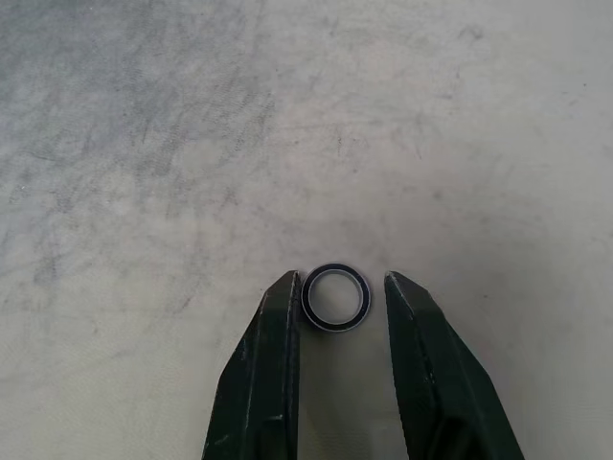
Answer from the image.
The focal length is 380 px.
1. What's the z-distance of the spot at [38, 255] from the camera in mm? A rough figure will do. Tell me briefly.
The spot at [38, 255] sits 110 mm from the camera.
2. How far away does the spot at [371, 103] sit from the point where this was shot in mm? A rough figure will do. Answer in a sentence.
The range from the camera to the spot at [371, 103] is 132 mm.
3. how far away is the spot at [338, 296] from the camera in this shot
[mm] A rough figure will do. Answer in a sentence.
By my estimate, the spot at [338, 296] is 107 mm from the camera.
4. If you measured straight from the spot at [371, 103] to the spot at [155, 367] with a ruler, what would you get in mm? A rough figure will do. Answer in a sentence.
The spot at [371, 103] and the spot at [155, 367] are 107 mm apart.
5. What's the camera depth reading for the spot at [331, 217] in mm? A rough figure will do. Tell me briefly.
The spot at [331, 217] sits 116 mm from the camera.
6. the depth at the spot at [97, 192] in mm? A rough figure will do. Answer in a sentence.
Seen from the camera, the spot at [97, 192] lies at a depth of 117 mm.
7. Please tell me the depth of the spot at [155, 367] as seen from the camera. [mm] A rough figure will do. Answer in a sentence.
Looking through the camera, the spot at [155, 367] is about 99 mm away.
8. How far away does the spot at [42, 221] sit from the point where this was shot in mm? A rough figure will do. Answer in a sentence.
From the lens, the spot at [42, 221] is about 113 mm away.
